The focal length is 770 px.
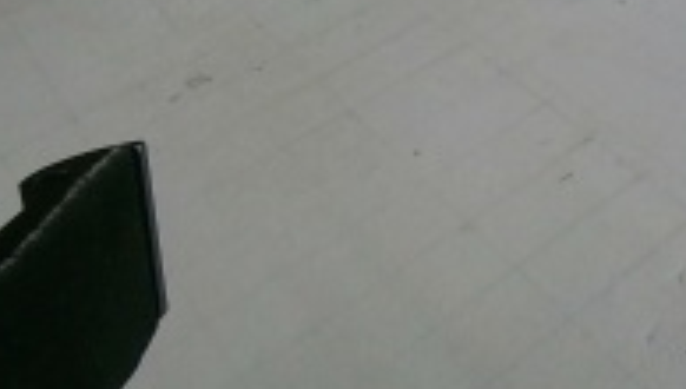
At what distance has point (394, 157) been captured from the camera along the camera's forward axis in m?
0.228

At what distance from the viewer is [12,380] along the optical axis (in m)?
0.068

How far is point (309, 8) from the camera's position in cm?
28.2

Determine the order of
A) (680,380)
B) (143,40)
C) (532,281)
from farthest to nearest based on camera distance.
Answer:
(143,40)
(532,281)
(680,380)

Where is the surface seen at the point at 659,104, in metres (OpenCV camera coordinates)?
(0.097, -0.027, 0.224)

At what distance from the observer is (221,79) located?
10.40 inches

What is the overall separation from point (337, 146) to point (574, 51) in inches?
3.35

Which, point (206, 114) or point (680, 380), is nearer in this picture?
point (680, 380)

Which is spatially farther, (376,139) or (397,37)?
(397,37)

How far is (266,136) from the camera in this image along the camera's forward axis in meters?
0.243

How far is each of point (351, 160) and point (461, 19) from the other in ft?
0.239

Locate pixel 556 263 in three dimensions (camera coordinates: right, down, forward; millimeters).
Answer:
(55, 18, 195)

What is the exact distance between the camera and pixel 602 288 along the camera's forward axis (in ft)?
0.619

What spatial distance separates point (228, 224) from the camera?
0.223 meters

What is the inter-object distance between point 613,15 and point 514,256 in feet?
0.350

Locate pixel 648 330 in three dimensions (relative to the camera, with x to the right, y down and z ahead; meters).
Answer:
(0.073, 0.033, 0.179)

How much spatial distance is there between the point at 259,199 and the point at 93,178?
0.480ft

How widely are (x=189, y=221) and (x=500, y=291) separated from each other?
3.59 inches

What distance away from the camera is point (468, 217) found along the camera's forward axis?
210 mm

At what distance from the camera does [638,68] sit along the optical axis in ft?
0.772

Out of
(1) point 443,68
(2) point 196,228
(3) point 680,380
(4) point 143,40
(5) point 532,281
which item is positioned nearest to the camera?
(3) point 680,380

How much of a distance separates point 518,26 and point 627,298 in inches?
4.38

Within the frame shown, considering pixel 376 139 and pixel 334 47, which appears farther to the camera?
pixel 334 47
